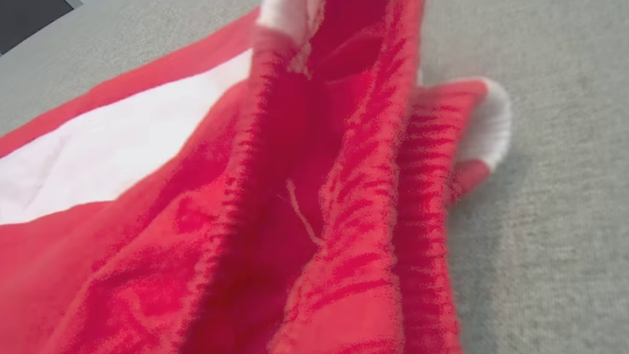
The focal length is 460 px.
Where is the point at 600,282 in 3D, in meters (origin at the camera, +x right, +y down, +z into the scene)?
(0.049, 0.018, 0.074)

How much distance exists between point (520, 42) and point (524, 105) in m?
0.021

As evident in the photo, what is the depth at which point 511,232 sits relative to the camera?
87mm

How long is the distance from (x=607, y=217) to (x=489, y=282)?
0.080 ft

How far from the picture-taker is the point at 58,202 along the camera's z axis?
6.08 inches

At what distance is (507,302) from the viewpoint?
3.17 inches

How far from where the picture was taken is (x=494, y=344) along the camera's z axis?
3.06 inches

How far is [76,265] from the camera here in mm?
120

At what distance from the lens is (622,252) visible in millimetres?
75

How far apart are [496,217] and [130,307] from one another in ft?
0.263

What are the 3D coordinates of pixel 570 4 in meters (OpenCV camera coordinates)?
(0.065, -0.044, 0.111)

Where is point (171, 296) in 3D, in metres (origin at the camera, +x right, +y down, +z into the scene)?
(-0.031, 0.026, 0.102)

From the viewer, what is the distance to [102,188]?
14.5cm

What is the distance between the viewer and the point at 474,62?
11.7 centimetres

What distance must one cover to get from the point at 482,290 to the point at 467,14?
83mm

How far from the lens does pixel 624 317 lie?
0.229 ft
